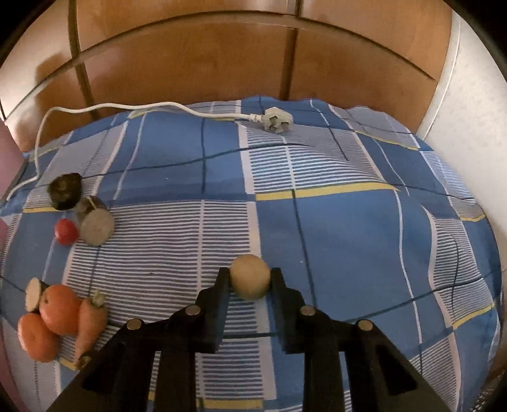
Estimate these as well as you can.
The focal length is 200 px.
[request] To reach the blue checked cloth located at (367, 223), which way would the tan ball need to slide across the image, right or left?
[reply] Right.
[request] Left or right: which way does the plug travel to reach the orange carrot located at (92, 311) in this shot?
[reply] Left.
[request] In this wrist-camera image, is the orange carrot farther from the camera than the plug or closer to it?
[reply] Closer.
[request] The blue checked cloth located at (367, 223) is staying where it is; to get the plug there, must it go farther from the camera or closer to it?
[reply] Closer.
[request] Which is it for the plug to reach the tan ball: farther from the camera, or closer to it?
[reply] Closer.
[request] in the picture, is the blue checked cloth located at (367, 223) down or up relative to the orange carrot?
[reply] Up.
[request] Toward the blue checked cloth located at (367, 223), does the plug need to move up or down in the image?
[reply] Down.
